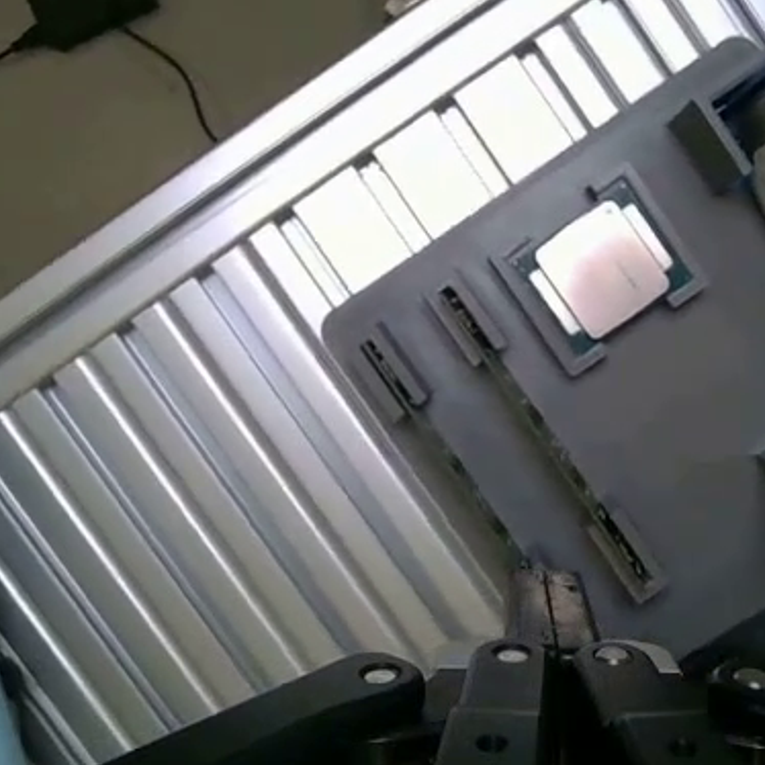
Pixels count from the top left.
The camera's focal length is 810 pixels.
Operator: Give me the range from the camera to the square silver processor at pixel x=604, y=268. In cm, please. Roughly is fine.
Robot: About 31cm.
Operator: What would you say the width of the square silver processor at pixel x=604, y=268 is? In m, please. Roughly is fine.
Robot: About 0.05m.
